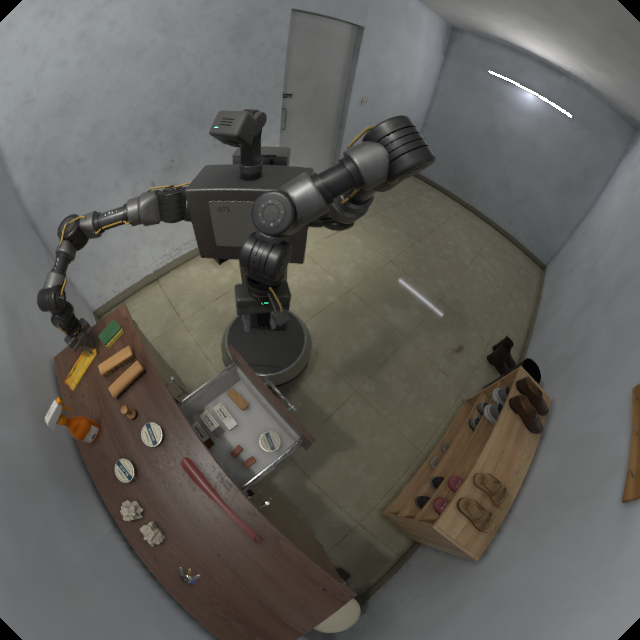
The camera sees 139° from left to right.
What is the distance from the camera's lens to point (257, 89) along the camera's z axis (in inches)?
53.79

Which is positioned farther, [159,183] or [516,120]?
[516,120]

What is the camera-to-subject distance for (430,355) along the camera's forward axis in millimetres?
1875

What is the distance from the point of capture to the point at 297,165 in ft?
7.67

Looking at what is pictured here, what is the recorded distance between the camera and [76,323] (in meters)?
0.61

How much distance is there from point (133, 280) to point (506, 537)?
284.4cm

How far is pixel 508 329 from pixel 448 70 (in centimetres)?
360.5

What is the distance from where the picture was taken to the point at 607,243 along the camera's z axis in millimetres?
1220

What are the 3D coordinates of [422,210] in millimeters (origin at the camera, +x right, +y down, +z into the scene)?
(1357, -1449, 3100)

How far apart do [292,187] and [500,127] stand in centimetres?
393.3

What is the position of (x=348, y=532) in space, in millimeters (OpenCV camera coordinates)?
(162, 1207, 1149)

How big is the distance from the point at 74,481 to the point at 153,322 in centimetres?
149.6

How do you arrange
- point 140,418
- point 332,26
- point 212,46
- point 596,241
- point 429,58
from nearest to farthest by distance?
1. point 140,418
2. point 212,46
3. point 332,26
4. point 596,241
5. point 429,58

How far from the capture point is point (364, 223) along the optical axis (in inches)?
106.40

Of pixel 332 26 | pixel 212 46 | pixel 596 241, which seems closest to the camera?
pixel 212 46

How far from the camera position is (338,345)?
6.008 ft

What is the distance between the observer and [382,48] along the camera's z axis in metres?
1.59

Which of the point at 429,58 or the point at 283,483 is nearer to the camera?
the point at 283,483

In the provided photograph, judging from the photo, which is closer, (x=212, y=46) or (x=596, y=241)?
(x=212, y=46)

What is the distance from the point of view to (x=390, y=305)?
209.5 cm

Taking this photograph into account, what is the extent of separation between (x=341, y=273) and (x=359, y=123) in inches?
70.26

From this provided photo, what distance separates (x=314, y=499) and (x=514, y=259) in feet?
12.08

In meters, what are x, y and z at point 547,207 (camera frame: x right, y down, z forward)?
(3.123, -1.544, 2.420)
